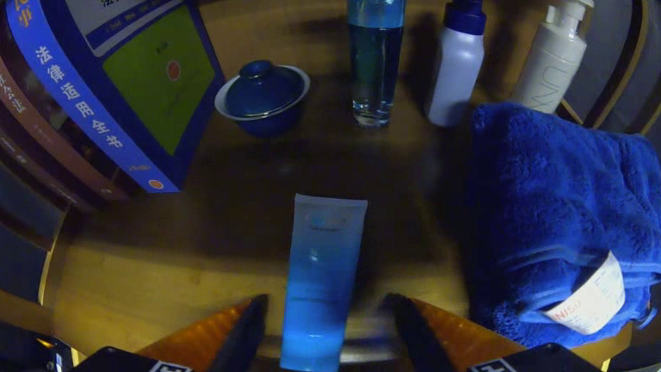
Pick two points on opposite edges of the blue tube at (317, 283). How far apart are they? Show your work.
Real size ≈ 3.2 cm
Edges: (288, 281), (352, 287)
Size in pixels = sqrt((352 - 288)^2 + (287 - 281)^2) = 64 px
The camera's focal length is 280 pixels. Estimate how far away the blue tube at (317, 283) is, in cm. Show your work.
Distance from the camera = focal length * real size / size in pixels = 280 * 3.2 / 64 = 14.0 cm
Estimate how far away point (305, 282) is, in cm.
13.4
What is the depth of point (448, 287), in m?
0.149
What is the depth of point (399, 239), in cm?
16.9
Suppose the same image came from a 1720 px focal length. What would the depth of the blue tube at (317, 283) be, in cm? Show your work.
Distance from the camera = focal length * real size / size in pixels = 1720 * 3.2 / 64 = 86.0 cm
